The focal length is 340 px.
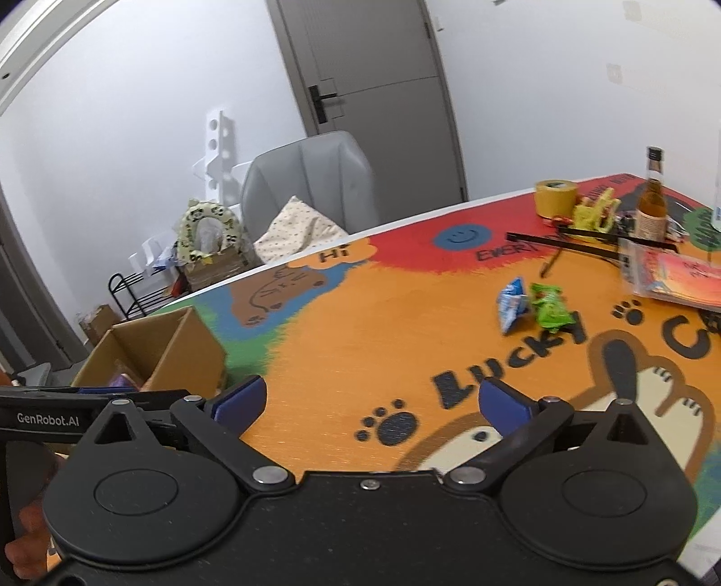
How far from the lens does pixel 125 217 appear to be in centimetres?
178.9

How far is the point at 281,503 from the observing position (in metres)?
0.049

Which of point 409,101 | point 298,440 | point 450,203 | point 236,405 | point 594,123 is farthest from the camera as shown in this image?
point 450,203

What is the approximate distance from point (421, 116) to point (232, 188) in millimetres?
1197

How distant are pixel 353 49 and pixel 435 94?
1.827ft

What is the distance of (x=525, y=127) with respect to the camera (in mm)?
1114

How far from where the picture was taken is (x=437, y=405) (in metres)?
0.282

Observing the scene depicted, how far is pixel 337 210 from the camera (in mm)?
1136

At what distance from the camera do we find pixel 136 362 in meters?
0.376

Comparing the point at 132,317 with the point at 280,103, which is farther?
the point at 132,317

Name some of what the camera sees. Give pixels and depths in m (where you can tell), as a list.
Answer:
- blue packet (512, 307): 0.322 m
- yellow tape roll (555, 197): 0.476 m
- brown glass bottle (652, 203)
- green packet (551, 311): 0.304 m

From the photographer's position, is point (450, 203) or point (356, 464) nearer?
point (356, 464)

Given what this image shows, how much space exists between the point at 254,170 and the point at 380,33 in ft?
4.054

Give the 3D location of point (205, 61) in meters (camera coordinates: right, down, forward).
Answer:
(-0.946, -1.367, 1.422)

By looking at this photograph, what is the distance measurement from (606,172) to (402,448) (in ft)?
3.187

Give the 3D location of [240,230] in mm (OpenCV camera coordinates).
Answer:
(-694, -365, 1707)

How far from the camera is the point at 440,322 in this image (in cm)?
37.1

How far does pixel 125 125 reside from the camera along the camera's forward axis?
1.485 meters
